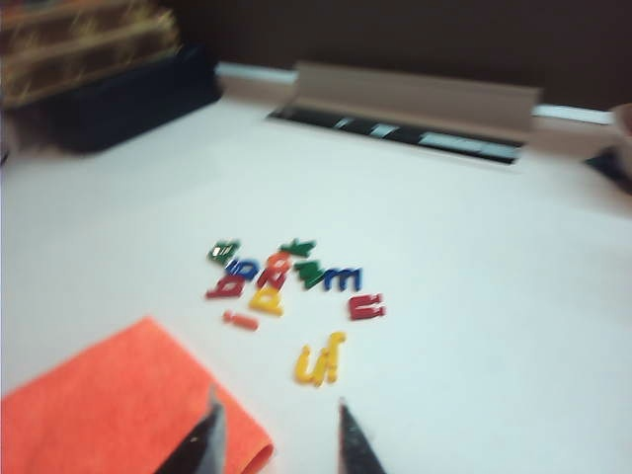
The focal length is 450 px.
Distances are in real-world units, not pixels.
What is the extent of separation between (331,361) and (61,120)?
0.527 m

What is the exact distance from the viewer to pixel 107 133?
64.7cm

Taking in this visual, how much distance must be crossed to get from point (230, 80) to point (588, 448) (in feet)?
2.596

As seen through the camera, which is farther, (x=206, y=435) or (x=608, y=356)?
(x=608, y=356)

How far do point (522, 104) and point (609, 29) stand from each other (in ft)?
0.379

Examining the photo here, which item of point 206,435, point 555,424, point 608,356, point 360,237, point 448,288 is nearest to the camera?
point 206,435

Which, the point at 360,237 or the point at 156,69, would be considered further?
the point at 156,69

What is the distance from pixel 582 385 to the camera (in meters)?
0.300

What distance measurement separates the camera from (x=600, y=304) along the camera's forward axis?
0.351 m

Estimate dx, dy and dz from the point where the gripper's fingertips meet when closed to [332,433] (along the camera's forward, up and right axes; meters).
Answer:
(0.195, -0.090, 0.016)

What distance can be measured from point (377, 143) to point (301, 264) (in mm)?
253

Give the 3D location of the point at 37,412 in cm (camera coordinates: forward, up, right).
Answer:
(29.8, -11.7, -18.9)

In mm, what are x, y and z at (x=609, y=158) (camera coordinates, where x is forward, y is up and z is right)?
(509, 87, 325)

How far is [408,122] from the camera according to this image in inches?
25.08

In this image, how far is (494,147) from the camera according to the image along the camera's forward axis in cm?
55.7

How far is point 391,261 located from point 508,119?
0.300m

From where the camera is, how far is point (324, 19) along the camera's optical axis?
2.279 ft

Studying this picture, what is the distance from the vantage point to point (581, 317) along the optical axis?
34.3 cm

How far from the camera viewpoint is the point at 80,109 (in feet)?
1.995

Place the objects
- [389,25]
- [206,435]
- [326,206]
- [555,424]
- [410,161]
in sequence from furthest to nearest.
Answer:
[389,25] > [410,161] > [326,206] > [555,424] > [206,435]

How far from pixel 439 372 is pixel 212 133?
498mm

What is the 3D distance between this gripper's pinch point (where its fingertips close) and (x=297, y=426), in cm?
21.9

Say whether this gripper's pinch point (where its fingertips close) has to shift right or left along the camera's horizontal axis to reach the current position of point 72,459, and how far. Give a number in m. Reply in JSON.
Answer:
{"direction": "left", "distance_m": 0.142}

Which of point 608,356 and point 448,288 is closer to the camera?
point 608,356

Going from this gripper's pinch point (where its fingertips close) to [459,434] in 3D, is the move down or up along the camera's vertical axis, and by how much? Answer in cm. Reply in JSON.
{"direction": "down", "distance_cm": 8.7}

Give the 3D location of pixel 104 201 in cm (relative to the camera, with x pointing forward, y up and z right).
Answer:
(54.9, 4.1, -26.5)

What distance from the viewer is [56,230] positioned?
20.07 inches
